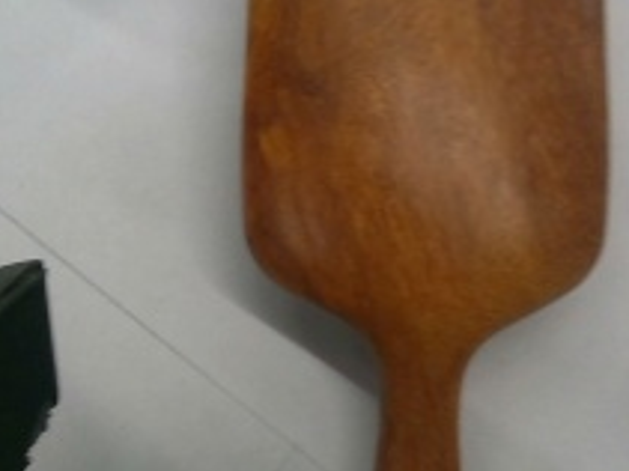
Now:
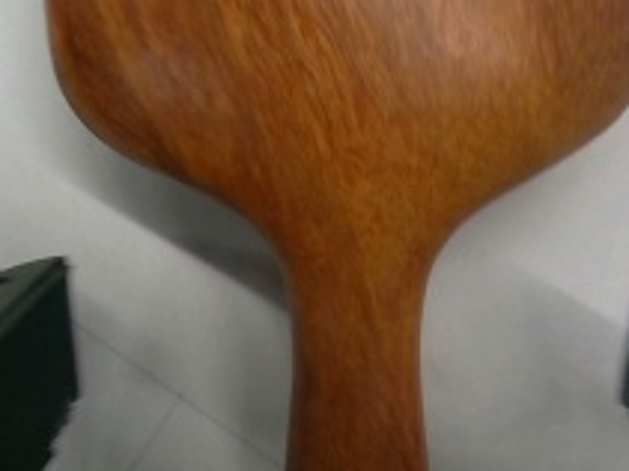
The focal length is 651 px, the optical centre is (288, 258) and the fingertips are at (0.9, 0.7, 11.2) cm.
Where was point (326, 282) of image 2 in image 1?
[404, 371]
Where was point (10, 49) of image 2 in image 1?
[192, 208]
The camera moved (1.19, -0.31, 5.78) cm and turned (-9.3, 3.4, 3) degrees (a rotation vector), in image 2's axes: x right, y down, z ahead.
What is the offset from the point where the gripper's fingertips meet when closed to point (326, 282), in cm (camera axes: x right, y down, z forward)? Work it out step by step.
In image 1: (404, 371)
Lens distortion: small
Without the rotation = (404, 371) rotated by (9.3, -3.4, -3) degrees = (366, 259)
Shift in x = 366 - 326 = 40 px
Pixels from centre = 366 - 288 = 78 px
Depth = (focal length × move right - pixels from centre × move ahead) / shift = (651 × 1.19 - 78 × 5.78) / 40 = (774.69 - 450.84) / 40 = 323.85 / 40 = 8.1 cm
Right of the camera = (x - centre x) × depth / focal length = (326 - 288) × 8.1 / 651 = 0.5 cm
Down from the camera = (y - centre y) × depth / focal length = (282 - 258) × 8.1 / 651 = 0.3 cm
From the fingertips = (right, down, depth) - fingertips = (0.5, 0.3, 8.1) - (0.9, 0.7, 11.2) = (-0.4, -0.4, -3.1) cm
Would closing now pinch that exact spot? maybe
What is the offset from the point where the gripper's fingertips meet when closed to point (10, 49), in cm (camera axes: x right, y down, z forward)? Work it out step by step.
In image 1: (192, 208)
Lens distortion: small
Without the rotation = (192, 208) rotated by (9.3, -3.4, -3) degrees = (144, 105)
Shift in x = 144 - 10 = 134 px
Pixels from centre = 144 - 288 = -144 px
Depth = (focal length × move right - pixels from centre × move ahead) / shift = (651 × 1.19 - (-144) × 5.78) / 134 = (774.69 - (-832.32)) / 134 = 1607.01 / 134 = 12.0 cm
Right of the camera = (x - centre x) × depth / focal length = (10 - 288) × 12.0 / 651 = -5.1 cm
Down from the camera = (y - centre y) × depth / focal length = (49 - 258) × 12.0 / 651 = -3.9 cm
From the fingertips = (right, down, depth) - fingertips = (-5.1, -3.9, 12.0) - (0.9, 0.7, 11.2) = (-6.0, -4.6, 0.8) cm
Would closing now pinch that exact spot? no
